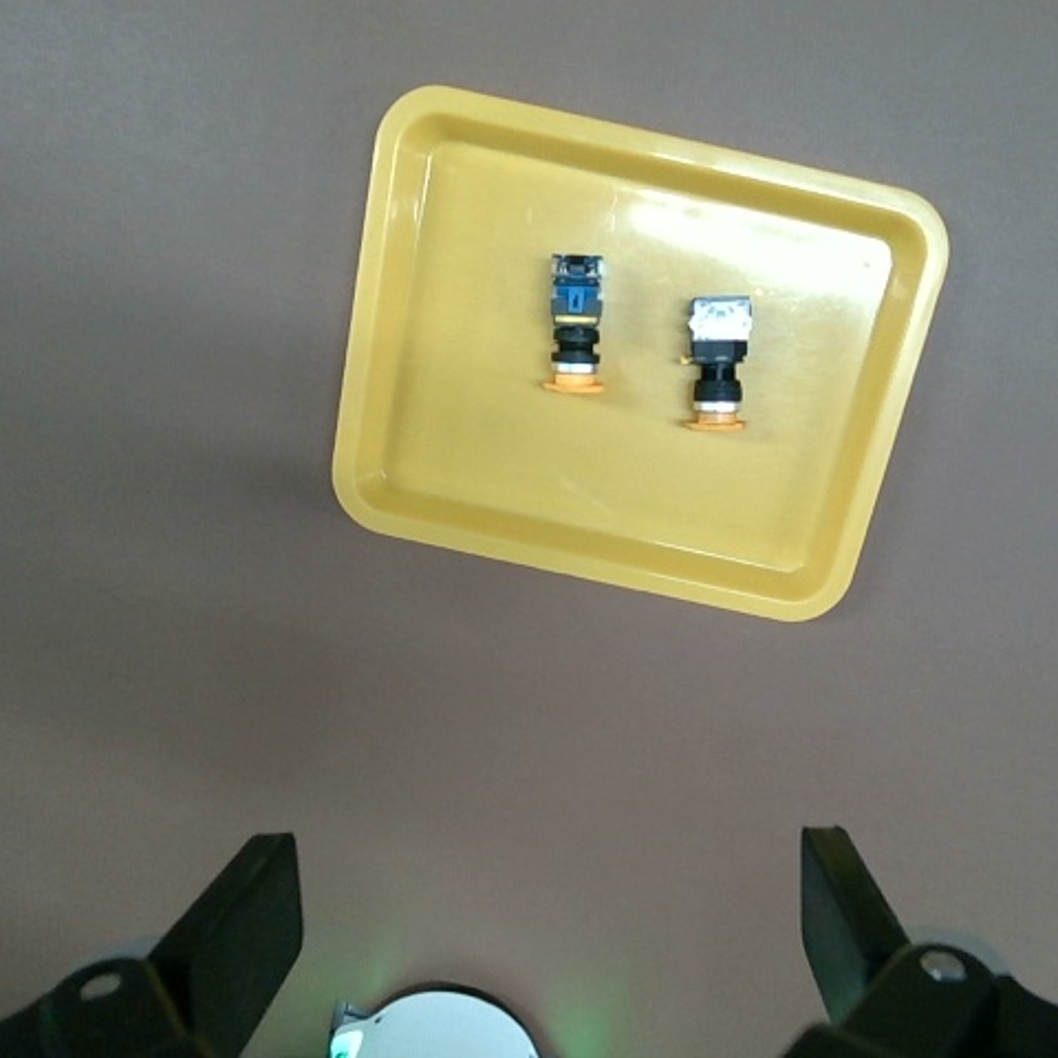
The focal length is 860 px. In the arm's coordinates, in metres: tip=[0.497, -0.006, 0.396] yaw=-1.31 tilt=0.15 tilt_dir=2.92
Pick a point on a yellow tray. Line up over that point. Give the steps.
Yellow tray: at (461, 457)
Going straight down, the gripper lands at: (628, 471)
Error right in the image ≈ -0.108 m
Error up in the image ≈ 0.009 m
Image right, in the arm's axes = (cos(yaw), sin(yaw)) = (cos(-1.31), sin(-1.31)) = (0.258, -0.966)
Image up, in the arm's axes = (-sin(yaw), cos(yaw)) = (0.966, 0.258)
Move = error right × image right + error up × image up = -0.108 × (0.258, -0.966) + 0.009 × (0.966, 0.258) = (-0.019, 0.107) m
New position = tip + move = (0.497, -0.006) + (-0.019, 0.107) = (0.478, 0.101) m
Distance to move = √((-0.019)² + 0.107²) = 0.109 m
Lined up already (within 0.02 m)? 0.109 ≥ 0.02, so no
